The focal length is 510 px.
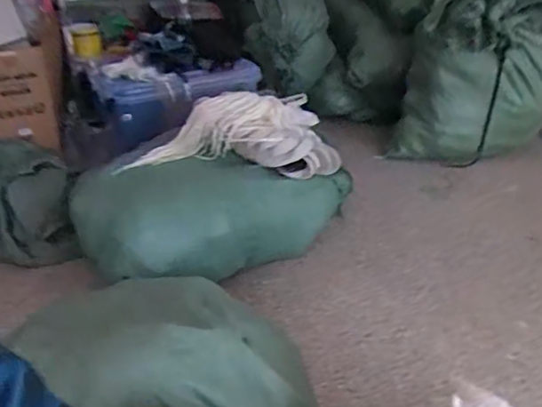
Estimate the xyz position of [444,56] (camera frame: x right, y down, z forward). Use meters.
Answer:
(0.621, -0.526, 1.808)

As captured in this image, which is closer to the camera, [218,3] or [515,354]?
[515,354]

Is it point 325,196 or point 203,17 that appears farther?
point 203,17

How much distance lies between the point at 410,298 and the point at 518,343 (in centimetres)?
28.5

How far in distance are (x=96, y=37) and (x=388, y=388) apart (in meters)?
1.733

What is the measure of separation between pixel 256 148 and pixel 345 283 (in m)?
0.461

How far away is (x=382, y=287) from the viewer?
56.39 inches

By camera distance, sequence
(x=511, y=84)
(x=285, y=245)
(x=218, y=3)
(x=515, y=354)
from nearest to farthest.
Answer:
(x=515, y=354) → (x=285, y=245) → (x=511, y=84) → (x=218, y=3)

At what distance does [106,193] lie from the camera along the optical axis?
1.556m

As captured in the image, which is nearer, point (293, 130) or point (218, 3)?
point (293, 130)

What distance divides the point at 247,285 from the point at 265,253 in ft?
0.341

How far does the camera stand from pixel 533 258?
5.030ft

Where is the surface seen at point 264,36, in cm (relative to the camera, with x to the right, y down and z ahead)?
(-2.7, -68.0, 206.3)

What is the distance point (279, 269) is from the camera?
1470 mm

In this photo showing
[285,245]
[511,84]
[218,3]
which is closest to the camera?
[285,245]

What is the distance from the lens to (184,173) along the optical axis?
5.031 ft

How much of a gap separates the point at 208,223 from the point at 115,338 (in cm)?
71.4

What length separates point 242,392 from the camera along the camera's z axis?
0.745 metres

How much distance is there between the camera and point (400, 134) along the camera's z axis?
1.982 m

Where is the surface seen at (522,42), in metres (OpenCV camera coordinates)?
(0.882, -0.565, 1.770)

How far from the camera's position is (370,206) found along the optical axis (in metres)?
1.757

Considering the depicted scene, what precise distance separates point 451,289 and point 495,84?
83.5cm

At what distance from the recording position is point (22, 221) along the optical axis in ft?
5.305
